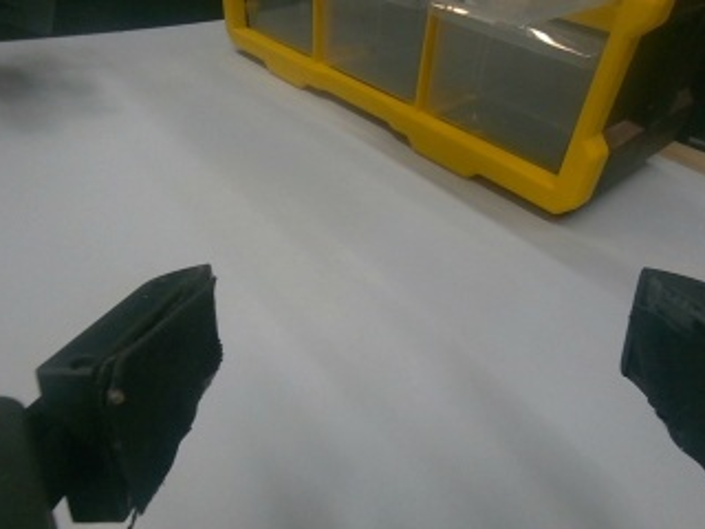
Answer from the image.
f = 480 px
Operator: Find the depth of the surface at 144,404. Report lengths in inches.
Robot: about 2.7 in
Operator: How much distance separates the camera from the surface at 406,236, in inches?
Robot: about 10.7 in
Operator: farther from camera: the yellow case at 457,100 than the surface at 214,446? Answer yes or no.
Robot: yes
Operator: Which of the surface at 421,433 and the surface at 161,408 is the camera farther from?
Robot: the surface at 421,433
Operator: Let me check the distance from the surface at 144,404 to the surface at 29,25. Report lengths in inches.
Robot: about 14.5 in
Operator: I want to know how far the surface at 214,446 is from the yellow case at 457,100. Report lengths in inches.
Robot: about 10.1 in
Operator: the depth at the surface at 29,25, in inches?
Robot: about 13.0 in
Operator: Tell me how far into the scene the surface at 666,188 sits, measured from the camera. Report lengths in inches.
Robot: about 13.0 in
